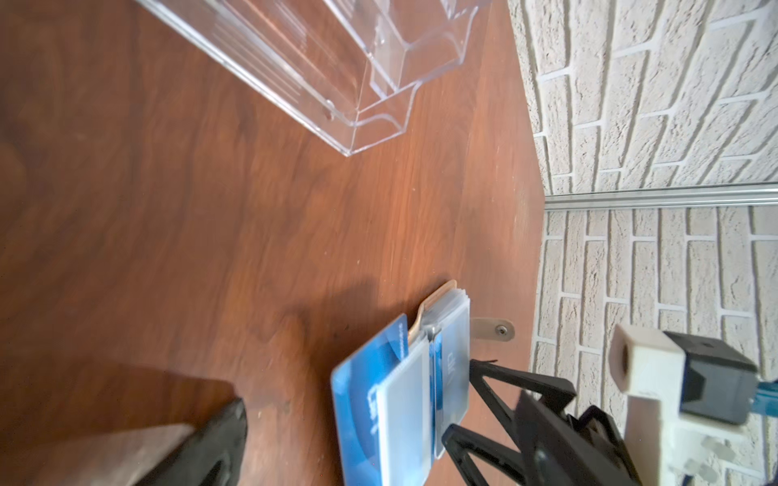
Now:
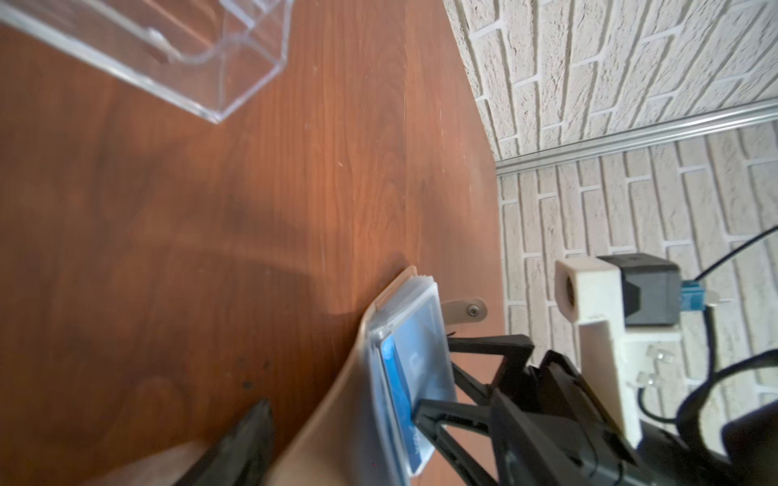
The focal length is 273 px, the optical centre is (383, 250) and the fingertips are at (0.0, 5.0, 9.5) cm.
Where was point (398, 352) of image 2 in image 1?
[442, 348]
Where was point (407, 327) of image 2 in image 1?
[450, 329]
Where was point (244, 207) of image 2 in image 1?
[352, 215]
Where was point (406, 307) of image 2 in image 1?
[449, 313]
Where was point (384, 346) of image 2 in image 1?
[436, 340]
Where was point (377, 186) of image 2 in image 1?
[436, 209]
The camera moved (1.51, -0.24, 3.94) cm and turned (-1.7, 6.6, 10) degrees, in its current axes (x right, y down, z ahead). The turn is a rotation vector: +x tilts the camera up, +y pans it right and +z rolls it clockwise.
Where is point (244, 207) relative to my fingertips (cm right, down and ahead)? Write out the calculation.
Same point in image 1: (352, 215)
Lens distortion: small
Without the rotation = (352, 215) rotated by (1.7, -6.6, -10) degrees = (313, 215)
Parallax in x = 313 - 244 = 69 px
Pixels from centre = 313 - 383 = -70 px
Depth = (focal length * move right - pixels from centre * move ahead) / parallax = (273 * 1.51 - (-70) * 3.94) / 69 = (412.23 - (-275.8)) / 69 = 688.03 / 69 = 10.0 cm
Right of the camera = (x - centre x) * depth / focal length = (244 - 383) * 10.0 / 273 = -5.1 cm
Down from the camera = (y - centre y) * depth / focal length = (207 - 250) * 10.0 / 273 = -1.6 cm
From the fingertips = (right, down, depth) - fingertips = (-5.1, -1.6, 10.0) - (0.0, 5.0, 9.5) = (-5.1, -6.6, 0.5) cm
Would the fingertips close on that exact spot? no
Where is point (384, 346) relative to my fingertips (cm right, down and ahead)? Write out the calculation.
Same point in image 1: (436, 340)
Lens distortion: small, but non-square pixels can throw off triangulation
Estimated depth ≈ 14.4 cm
Right of the camera ≈ 0.1 cm
Down from the camera ≈ 4.8 cm
From the fingertips = (right, down, depth) - fingertips = (0.1, 4.8, 14.4) - (0.0, 5.0, 9.5) = (0.1, -0.2, 4.9) cm
Would the fingertips close on that exact spot? no
